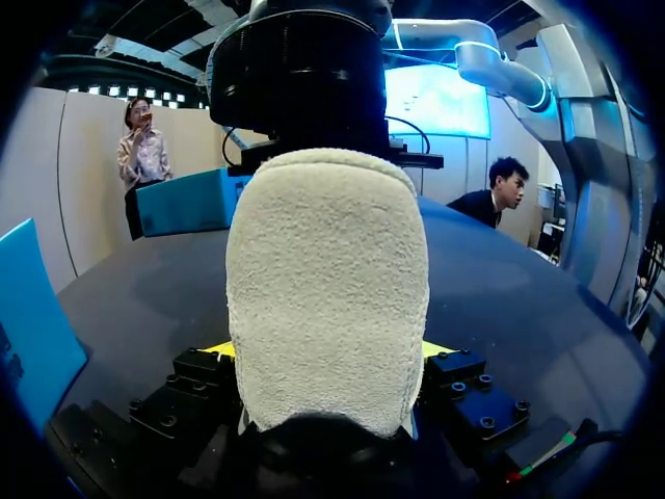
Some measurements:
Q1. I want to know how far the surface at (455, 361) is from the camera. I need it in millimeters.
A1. Looks like 65 mm.

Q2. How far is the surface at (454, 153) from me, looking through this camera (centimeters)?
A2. Estimated at 178 cm.

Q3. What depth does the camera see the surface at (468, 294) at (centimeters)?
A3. The depth is 20 cm.

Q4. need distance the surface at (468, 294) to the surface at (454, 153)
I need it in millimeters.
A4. Approximately 2202 mm.

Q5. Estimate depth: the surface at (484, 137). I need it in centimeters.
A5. 115 cm.

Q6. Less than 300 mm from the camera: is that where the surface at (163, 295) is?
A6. Yes.

